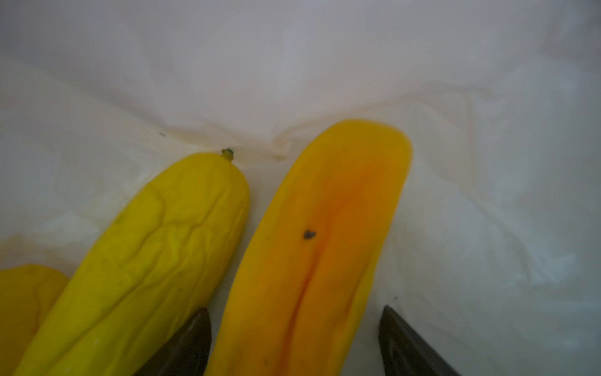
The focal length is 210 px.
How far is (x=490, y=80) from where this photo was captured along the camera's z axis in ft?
0.46

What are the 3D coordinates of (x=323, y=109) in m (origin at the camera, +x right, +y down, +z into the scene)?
(0.020, -0.057, 0.147)

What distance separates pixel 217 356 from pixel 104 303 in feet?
0.15

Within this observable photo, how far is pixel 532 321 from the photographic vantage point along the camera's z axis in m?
0.09

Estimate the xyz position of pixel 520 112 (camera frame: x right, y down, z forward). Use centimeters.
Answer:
(13.6, -4.7, 12.7)

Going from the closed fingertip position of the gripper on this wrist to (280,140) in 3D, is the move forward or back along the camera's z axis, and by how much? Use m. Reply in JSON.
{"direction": "forward", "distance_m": 0.046}

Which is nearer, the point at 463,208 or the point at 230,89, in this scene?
the point at 463,208

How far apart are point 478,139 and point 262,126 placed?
0.13 meters

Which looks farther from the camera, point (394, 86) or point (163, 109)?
point (163, 109)

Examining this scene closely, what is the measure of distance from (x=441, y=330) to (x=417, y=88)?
13.5cm

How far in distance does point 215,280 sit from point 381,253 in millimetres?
83

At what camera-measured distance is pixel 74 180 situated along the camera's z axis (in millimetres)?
148

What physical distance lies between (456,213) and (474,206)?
0.034 feet

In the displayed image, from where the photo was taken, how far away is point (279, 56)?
173mm

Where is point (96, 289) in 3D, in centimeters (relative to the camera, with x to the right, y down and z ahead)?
(-7.7, 3.4, 8.2)

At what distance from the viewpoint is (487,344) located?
0.298 ft

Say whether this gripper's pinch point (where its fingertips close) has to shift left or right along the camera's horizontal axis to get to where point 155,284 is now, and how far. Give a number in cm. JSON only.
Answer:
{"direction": "left", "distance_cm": 5.7}

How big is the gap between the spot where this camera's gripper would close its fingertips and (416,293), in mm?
58

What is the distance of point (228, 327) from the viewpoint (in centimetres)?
8.5

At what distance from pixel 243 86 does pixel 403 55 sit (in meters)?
0.12

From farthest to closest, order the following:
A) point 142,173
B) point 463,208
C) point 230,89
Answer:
point 230,89
point 142,173
point 463,208

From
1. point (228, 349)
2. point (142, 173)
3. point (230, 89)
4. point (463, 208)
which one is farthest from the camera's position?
point (230, 89)

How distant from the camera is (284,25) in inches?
7.28

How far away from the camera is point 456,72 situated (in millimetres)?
145

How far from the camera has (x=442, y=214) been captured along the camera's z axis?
111 mm

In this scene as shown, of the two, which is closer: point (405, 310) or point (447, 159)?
point (405, 310)

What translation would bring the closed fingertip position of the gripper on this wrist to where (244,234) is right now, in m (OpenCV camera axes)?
(-0.028, -0.031, 0.020)
